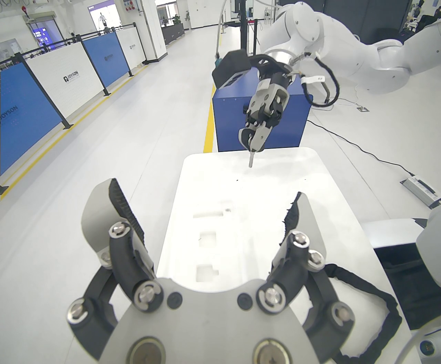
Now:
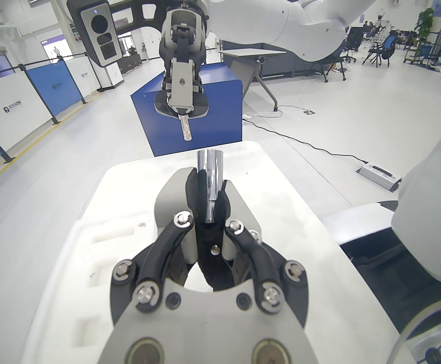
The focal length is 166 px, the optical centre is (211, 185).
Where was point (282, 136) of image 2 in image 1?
[330, 133]
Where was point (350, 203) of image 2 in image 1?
[387, 213]
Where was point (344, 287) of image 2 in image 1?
[371, 276]
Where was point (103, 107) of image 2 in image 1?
[149, 82]
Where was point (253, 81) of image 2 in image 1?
hidden
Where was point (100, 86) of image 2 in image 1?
[145, 58]
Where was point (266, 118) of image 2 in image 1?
[315, 110]
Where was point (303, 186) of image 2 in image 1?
[343, 189]
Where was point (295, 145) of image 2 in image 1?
[342, 145]
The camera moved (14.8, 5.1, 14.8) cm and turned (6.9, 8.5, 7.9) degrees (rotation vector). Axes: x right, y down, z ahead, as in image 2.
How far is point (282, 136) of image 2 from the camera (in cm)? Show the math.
Match in image 1: (330, 133)
Lens distortion: small
With the camera's turn undone = (330, 133) rotated by (-6.9, -8.5, -7.9) degrees = (287, 145)
Parallax in y = 145 - 136 = 9 px, too small to triangulate
Estimated depth ≈ 188.0 cm
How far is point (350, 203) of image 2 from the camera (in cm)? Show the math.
Match in image 1: (387, 213)
Lens distortion: too large to triangulate
Estimated depth ≈ 110.8 cm
